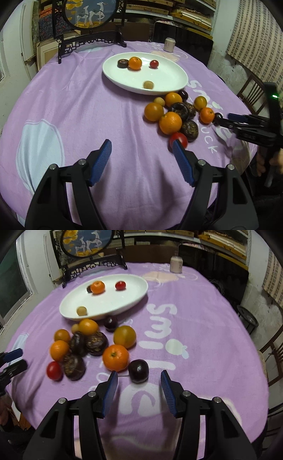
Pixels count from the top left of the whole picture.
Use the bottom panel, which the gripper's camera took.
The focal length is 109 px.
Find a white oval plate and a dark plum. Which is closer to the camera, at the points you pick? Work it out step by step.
White oval plate: pixel (113, 300), depth ≈ 26.4 cm
Dark plum: pixel (138, 369), depth ≈ 13.1 cm
Comparison: 13.1 < 26.4
Closer to the camera: dark plum
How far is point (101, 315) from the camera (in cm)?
19.2
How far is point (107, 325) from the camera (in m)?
0.192
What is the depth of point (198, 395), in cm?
12.2
